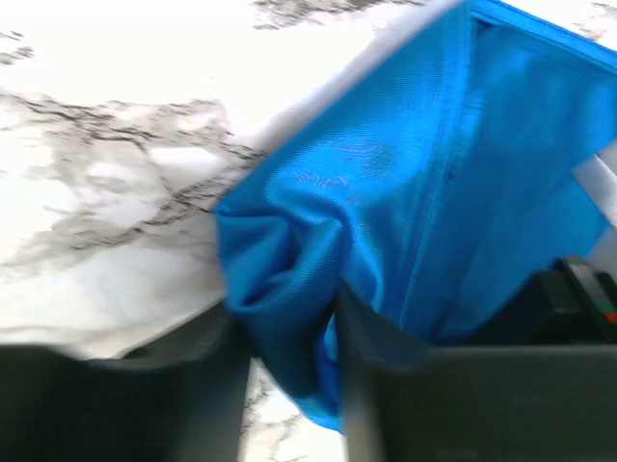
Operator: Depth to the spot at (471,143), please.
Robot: 16.4 cm
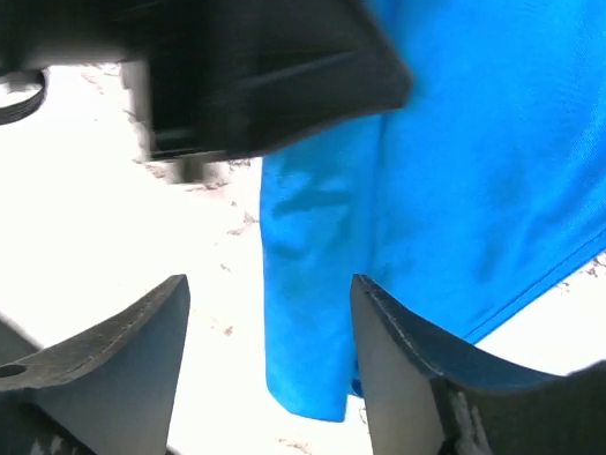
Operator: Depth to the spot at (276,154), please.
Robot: 19.2 cm
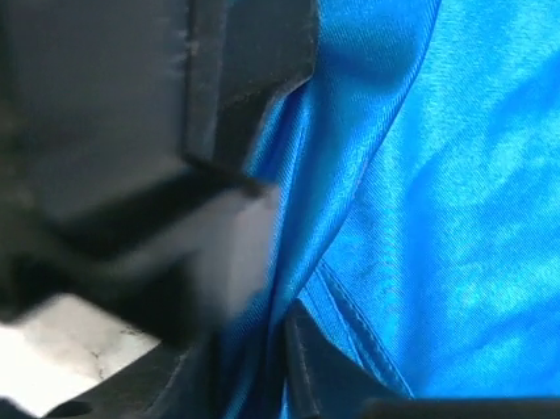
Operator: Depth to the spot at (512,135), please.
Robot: 15.0 cm
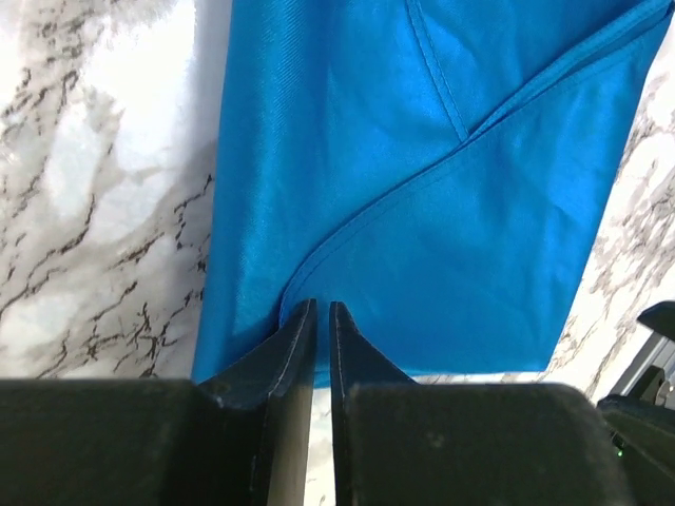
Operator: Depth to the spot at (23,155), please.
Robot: 10.1 cm
